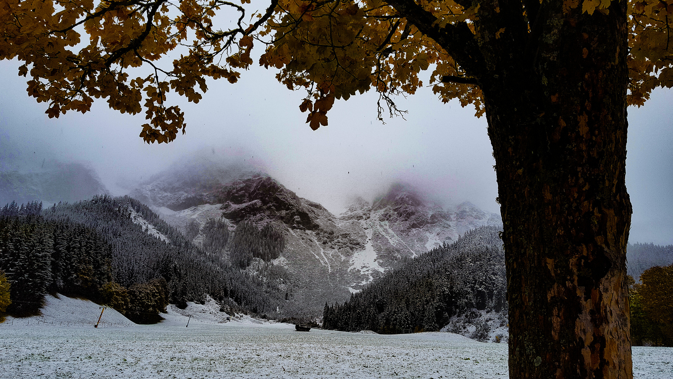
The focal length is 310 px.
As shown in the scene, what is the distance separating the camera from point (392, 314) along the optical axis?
50.4 m

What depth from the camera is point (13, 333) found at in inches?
644

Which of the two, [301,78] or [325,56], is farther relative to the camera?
[301,78]

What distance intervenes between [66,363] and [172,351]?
337cm

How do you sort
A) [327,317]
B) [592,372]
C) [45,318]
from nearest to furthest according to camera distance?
[592,372]
[45,318]
[327,317]

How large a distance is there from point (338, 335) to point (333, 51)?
31.3 m

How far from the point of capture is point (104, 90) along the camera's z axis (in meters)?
2.77

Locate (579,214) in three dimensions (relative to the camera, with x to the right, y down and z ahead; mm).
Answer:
(1143, 116, 1476)

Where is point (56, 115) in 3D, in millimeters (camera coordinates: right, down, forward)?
(-2464, -647, 2775)

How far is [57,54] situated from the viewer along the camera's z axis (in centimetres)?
213

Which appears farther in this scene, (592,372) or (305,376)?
(305,376)

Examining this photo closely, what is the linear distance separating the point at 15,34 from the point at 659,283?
1561 inches

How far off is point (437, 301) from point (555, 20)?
187 feet

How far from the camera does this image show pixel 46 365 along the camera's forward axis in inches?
275

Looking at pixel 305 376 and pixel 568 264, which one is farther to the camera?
pixel 305 376

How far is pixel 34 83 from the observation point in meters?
2.59

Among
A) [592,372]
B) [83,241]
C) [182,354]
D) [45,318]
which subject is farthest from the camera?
[83,241]

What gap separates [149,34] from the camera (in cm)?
309

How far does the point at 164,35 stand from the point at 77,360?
8.40 meters

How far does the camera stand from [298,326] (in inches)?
1636

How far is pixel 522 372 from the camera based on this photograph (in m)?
1.57

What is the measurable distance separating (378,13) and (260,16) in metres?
1.55

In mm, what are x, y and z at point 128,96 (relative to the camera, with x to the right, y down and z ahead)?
(-1950, -874, 2956)
